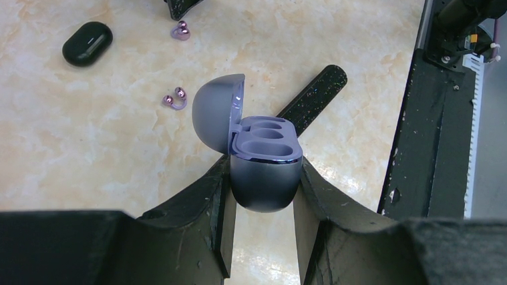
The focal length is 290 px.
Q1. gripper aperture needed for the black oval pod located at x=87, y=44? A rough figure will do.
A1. 0.04 m

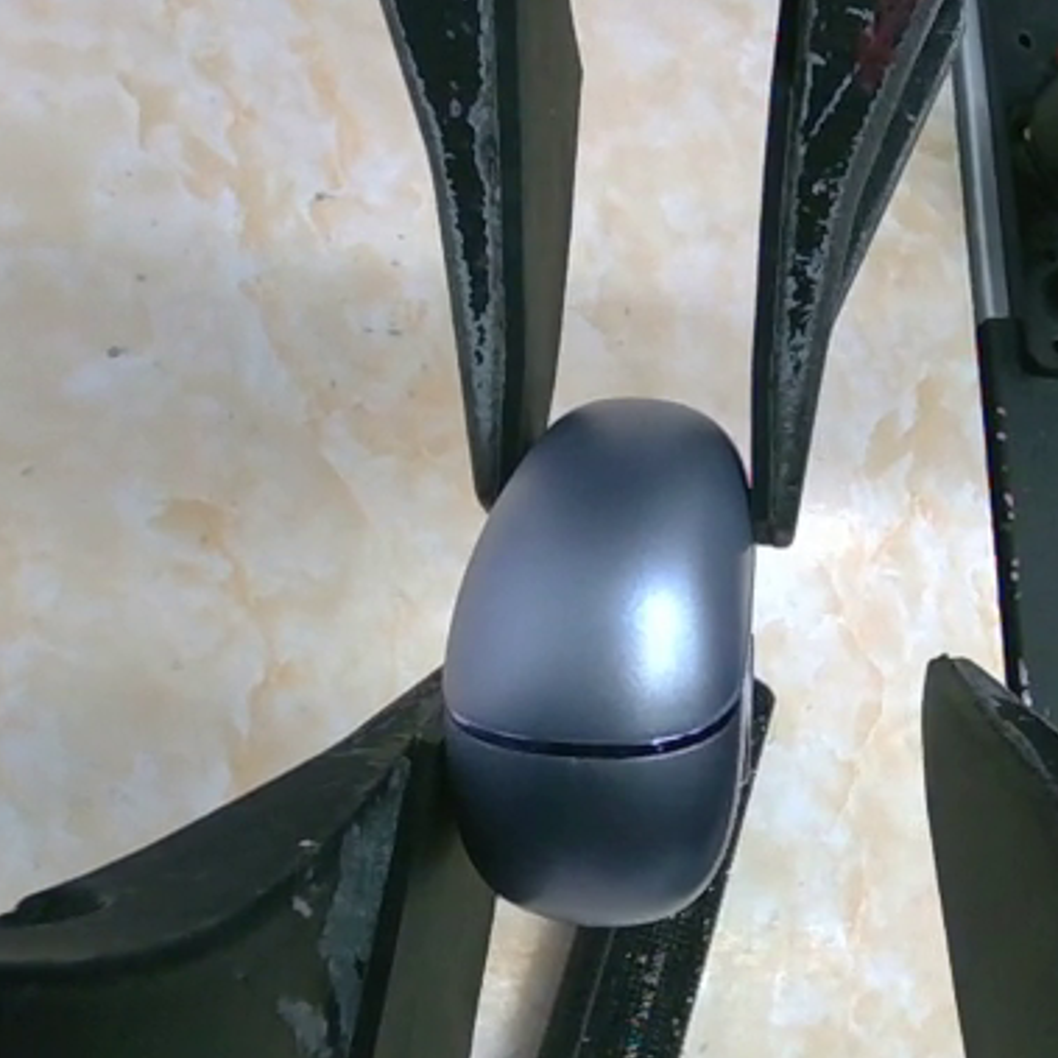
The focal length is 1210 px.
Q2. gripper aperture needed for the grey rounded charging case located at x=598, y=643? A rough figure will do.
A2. 0.03 m

